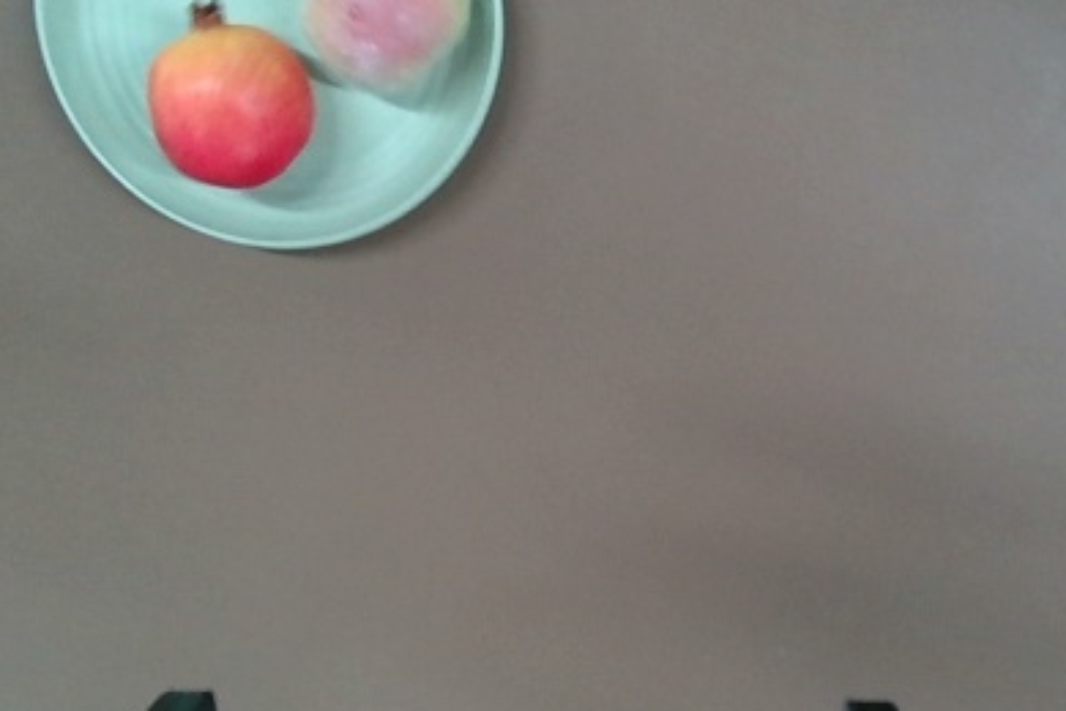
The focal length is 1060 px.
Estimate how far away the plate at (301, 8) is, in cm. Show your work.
Actual size ≈ 22.7 cm
Opposite edges: (36, 8), (501, 8)
Size in the image = 501 - 36 = 465 px
Depth = focal length · actual size / size in the image = 1060 · 22.7 / 465 = 51.7 cm
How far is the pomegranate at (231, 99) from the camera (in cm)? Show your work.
Actual size ≈ 7.0 cm
Opposite edges: (183, 172), (274, 36)
Size in the image = √((274 - 183)² + (172 - 36)²) = 164 px
Depth = focal length · actual size / size in the image = 1060 · 7.0 / 164 = 45.2 cm
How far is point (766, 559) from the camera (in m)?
0.610
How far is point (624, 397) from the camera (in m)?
0.588
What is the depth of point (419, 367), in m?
0.581
